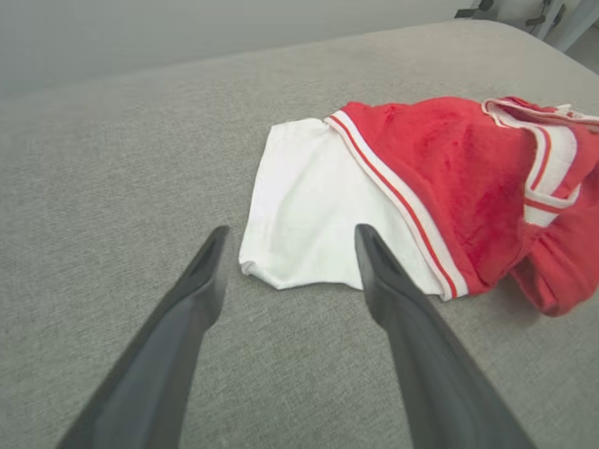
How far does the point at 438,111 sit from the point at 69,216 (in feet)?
0.87

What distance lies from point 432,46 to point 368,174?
269 millimetres

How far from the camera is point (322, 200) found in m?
0.20

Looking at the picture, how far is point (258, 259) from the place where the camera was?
0.17 m

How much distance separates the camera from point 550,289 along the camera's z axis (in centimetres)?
16.4

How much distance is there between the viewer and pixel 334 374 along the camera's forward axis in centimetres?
15.3

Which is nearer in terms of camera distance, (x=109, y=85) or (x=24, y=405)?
(x=24, y=405)

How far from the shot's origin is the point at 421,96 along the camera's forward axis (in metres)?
0.30

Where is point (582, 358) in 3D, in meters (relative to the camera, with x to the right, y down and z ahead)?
(0.172, 0.081, 0.187)

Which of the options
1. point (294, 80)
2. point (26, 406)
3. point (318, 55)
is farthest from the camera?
point (318, 55)

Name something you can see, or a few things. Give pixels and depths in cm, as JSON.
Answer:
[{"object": "garment", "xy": [445, 174], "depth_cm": 21.0}]

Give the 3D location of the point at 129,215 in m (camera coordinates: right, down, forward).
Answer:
(-0.102, -0.005, 0.178)

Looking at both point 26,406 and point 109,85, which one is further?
point 109,85

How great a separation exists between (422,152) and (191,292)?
0.20m

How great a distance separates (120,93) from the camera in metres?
0.24

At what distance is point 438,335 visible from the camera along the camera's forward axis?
7.0 centimetres

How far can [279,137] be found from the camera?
23.0 cm

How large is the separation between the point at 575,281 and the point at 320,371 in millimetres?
140
